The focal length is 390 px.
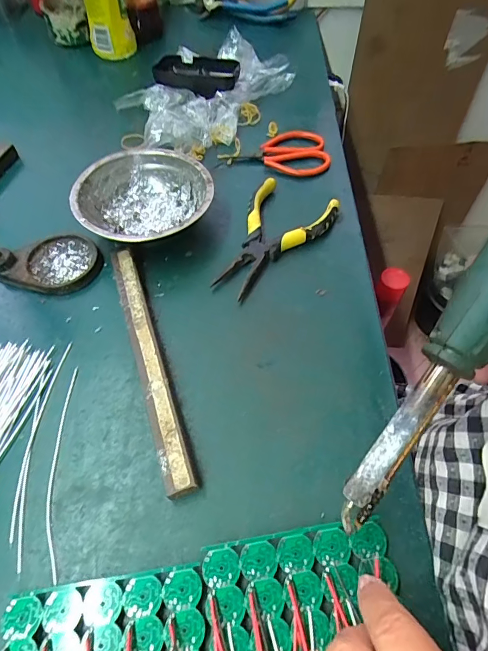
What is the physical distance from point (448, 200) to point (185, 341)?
84.1cm

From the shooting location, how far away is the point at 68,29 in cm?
56.1

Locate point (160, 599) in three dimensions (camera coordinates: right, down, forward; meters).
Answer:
(-0.047, 0.154, 0.221)

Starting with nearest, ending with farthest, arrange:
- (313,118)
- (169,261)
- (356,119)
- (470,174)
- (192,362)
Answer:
1. (192,362)
2. (169,261)
3. (313,118)
4. (356,119)
5. (470,174)

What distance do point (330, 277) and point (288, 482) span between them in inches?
7.44

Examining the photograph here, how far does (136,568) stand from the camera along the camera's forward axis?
23.5cm

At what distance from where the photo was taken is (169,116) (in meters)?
0.433

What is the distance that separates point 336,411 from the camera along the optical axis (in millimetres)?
292

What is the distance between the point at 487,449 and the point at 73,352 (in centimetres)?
29.0

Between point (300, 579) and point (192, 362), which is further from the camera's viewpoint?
point (192, 362)

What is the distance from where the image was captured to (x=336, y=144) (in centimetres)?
46.0

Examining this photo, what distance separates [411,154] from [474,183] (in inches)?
7.25

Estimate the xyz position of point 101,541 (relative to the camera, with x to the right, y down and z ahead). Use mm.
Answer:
(-88, 134, 243)

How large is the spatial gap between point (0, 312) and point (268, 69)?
423 millimetres

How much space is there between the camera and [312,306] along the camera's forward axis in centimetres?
34.8

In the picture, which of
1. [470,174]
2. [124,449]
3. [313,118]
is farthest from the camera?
[470,174]

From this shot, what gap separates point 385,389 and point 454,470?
77 mm

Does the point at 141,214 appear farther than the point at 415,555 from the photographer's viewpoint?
Yes

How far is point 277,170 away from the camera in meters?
0.432

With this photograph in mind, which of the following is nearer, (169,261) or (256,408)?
(256,408)

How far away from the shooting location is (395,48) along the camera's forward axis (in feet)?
1.916

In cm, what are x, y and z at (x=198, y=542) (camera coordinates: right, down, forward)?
(-2.8, 13.4, 24.2)

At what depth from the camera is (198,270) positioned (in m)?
0.364
